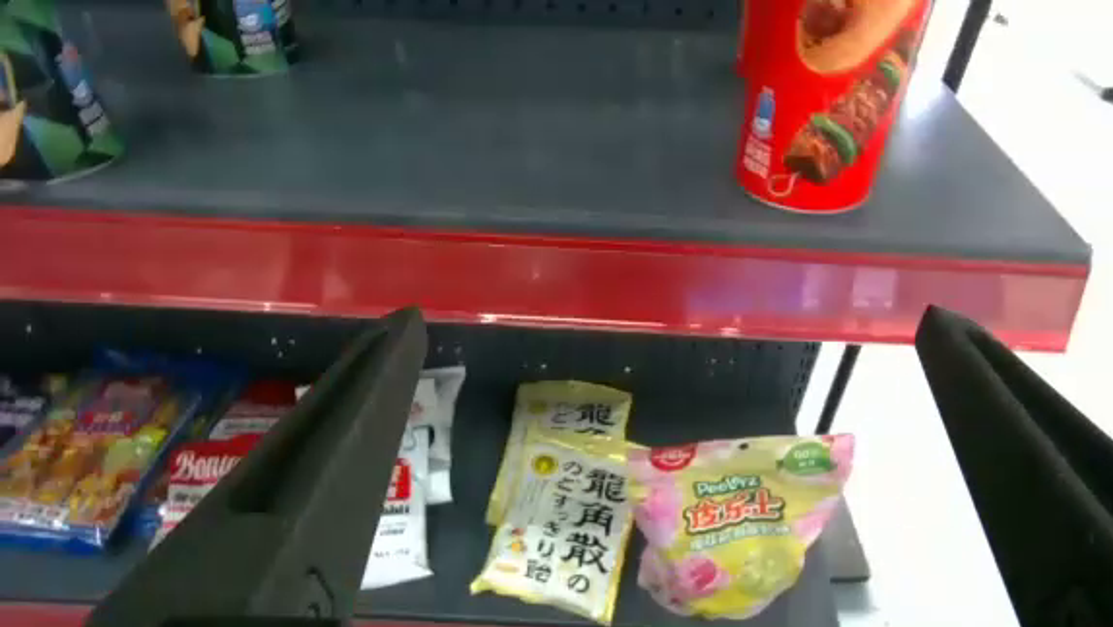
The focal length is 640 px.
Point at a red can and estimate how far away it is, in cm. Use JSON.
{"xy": [825, 98], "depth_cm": 25.3}
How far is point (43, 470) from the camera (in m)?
0.632
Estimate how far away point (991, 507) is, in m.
0.100
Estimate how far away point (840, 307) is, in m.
0.276
